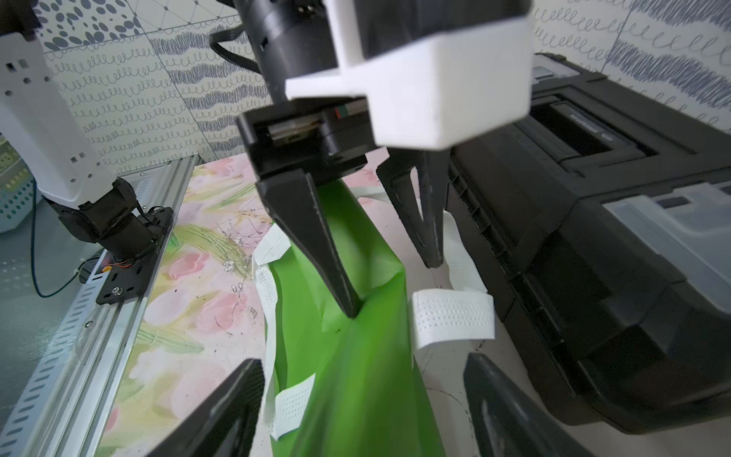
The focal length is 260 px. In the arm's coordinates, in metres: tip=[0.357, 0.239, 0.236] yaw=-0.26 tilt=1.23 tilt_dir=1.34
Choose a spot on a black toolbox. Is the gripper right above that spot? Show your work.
Black toolbox: pixel (613, 302)
Spot straight below the gripper: (379, 442)
Gap right in the image ≈ 0.149 m
Gap up in the image ≈ 0.047 m
Image right, in the arm's axes = (cos(yaw), sin(yaw)) = (cos(-0.26), sin(-0.26)) = (0.966, -0.257)
Image up, in the arm's axes = (-sin(yaw), cos(yaw)) = (0.257, 0.966)
Move = gap right * image right + gap up * image up = 0.149 * (0.966, -0.257) + 0.047 * (0.257, 0.966) = (0.156, 0.007) m
New position = tip + move = (0.357, 0.239) + (0.156, 0.007) = (0.513, 0.246) m
Distance to move = sqrt(0.156^2 + 0.007^2) = 0.156 m
Lined up (within 0.02 m)? 0.156 >= 0.02, so no
